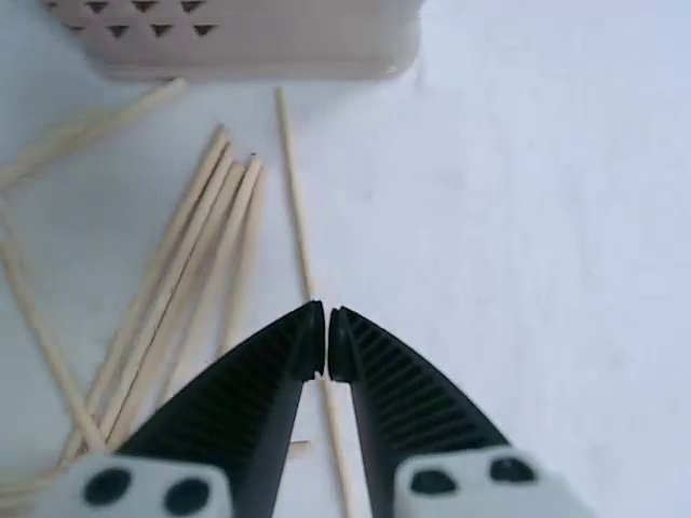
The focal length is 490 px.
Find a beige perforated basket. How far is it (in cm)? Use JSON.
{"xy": [135, 38], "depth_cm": 18.4}
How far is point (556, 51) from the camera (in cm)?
21.6
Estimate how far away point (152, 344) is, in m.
0.197
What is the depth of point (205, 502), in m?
0.071
